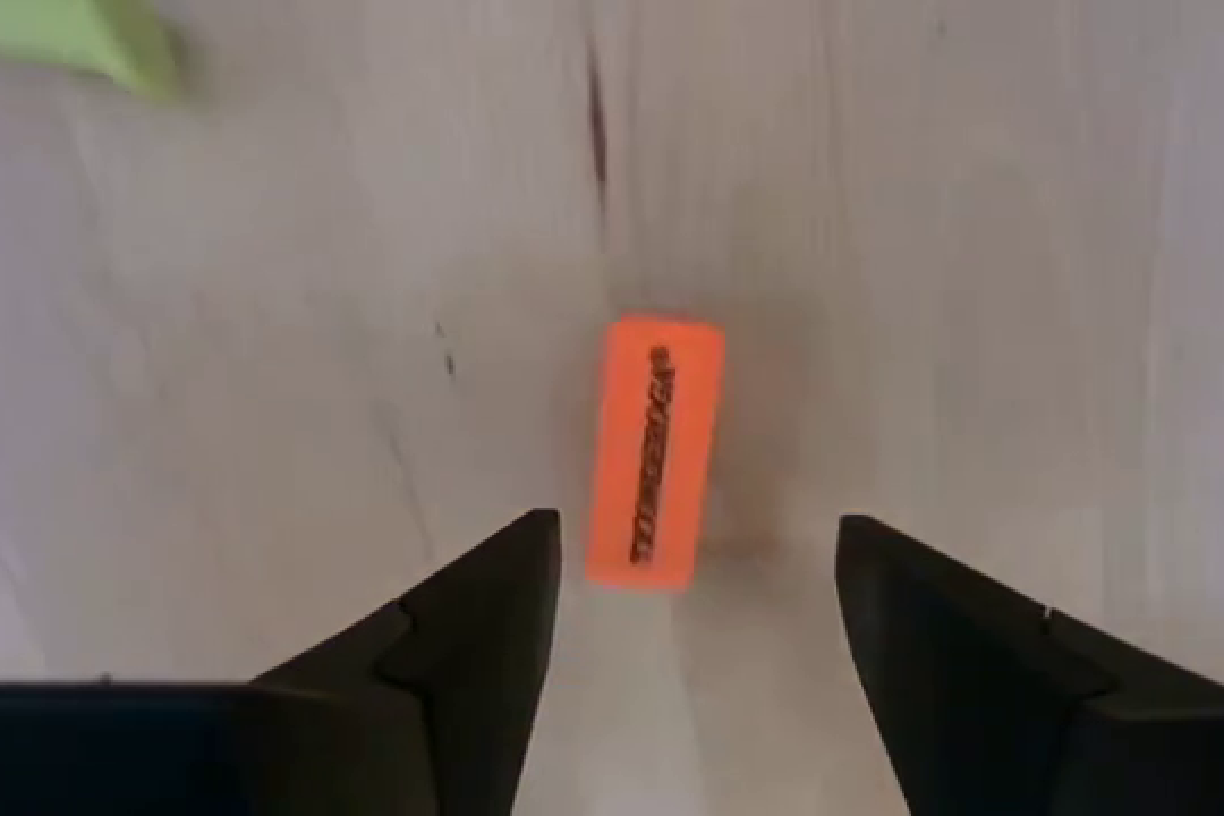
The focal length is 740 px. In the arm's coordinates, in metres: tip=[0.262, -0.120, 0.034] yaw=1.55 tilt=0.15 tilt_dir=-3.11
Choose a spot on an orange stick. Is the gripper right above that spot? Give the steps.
Orange stick: at (663, 352)
Going straight down, the gripper lands at: (683, 485)
Gap right in the picture ≈ -0.004 m
Gap up in the picture ≈ 0.025 m
Picture right, in the arm's axes = (cos(yaw), sin(yaw)) = (cos(1.55), sin(1.55)) = (0.021, 1.000)
Picture up, in the arm's axes = (-sin(yaw), cos(yaw)) = (-1.000, 0.021)
Move = gap right × picture right + gap up × picture up = -0.004 × (0.021, 1.000) + 0.025 × (-1.000, 0.021) = (-0.025, -0.003) m
Target = tip + move = (0.262, -0.120) + (-0.025, -0.003) = (0.237, -0.123) m
Length of the move = √((-0.025)² + (-0.003)²) = 0.025 m
Lined up (within 0.02 m)? 0.025 ≥ 0.02, so no
